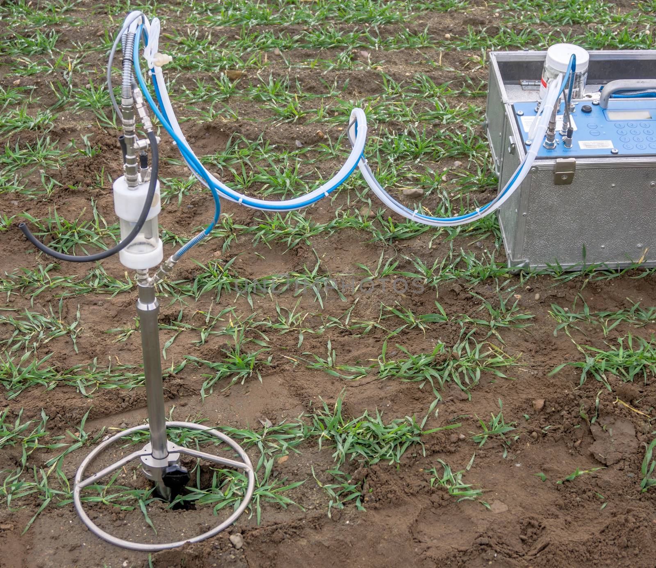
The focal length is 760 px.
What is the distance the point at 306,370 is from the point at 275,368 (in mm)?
118

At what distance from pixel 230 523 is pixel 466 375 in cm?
104

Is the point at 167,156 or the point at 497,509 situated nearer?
the point at 497,509

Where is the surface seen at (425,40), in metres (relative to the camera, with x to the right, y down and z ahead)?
(0.62, -1.55, 4.83)

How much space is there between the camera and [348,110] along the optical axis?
4.16m

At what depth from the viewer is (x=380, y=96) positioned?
4359 mm

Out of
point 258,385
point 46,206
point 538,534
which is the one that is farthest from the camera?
point 46,206

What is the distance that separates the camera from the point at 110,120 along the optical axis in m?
4.18

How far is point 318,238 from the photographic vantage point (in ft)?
11.4

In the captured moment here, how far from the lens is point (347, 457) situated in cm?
258

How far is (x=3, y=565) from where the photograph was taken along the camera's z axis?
2260mm

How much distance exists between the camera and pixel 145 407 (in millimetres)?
2762

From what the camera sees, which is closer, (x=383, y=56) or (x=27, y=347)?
(x=27, y=347)

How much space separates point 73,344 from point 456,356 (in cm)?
150

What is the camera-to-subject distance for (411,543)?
2.31m

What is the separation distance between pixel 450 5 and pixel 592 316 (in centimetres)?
294

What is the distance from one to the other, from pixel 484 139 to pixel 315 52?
4.42 feet

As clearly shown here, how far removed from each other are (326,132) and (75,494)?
93.1 inches

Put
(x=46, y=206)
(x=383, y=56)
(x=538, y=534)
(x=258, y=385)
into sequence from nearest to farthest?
(x=538, y=534) < (x=258, y=385) < (x=46, y=206) < (x=383, y=56)

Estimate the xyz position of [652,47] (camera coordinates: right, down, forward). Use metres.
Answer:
(2.01, -1.46, 4.68)

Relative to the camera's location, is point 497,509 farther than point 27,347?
No

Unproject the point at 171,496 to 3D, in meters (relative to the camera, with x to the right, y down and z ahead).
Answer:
(-0.51, 0.69, 2.46)

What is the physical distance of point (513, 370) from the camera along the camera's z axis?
2877mm
